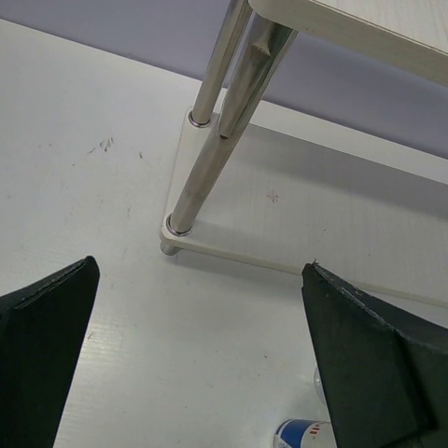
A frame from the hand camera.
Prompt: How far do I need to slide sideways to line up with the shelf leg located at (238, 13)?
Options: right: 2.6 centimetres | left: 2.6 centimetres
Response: right: 2.6 centimetres

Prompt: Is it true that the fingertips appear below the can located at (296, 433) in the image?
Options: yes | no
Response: no

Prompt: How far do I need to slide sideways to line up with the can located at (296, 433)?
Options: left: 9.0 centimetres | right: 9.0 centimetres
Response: right: 9.0 centimetres

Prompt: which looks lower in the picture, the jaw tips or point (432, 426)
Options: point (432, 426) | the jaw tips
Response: point (432, 426)

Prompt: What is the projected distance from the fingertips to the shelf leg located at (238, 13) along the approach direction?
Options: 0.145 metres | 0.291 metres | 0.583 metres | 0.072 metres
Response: 0.291 metres

